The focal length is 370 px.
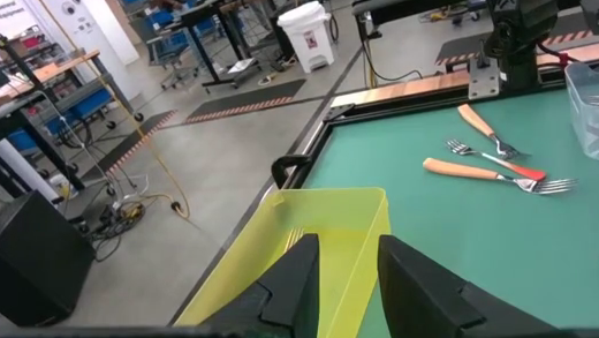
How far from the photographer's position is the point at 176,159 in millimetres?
3660

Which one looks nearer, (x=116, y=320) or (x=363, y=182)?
(x=363, y=182)

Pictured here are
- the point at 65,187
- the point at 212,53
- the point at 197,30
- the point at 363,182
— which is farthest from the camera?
the point at 212,53

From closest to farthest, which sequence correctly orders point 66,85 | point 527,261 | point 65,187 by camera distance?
point 527,261, point 65,187, point 66,85

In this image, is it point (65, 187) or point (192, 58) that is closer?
point (65, 187)

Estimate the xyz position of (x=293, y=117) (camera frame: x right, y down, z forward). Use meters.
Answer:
(-0.054, -0.467, 3.416)

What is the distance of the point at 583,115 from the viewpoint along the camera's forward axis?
45.1 centimetres

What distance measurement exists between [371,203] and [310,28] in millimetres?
3746

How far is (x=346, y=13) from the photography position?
17.307ft

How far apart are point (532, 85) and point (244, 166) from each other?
8.268 feet

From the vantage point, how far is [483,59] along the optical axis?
0.76 metres

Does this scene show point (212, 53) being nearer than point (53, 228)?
No

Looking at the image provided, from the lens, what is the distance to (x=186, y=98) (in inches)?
210.99

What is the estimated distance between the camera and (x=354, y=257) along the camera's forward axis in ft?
1.57

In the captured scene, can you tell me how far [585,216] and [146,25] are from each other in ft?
21.46

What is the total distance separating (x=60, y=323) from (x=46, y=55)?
13.310 ft

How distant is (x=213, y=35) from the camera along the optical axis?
5576mm

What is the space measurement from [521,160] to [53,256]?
2.68 meters

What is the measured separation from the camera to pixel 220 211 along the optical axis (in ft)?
8.45

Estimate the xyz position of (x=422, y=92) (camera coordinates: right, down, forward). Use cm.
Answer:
(25.2, -15.6, 76.1)

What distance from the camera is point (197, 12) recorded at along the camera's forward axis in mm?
4595

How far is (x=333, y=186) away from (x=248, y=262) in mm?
205

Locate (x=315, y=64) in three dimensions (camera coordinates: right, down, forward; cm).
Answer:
(17.4, -114.9, 414.7)
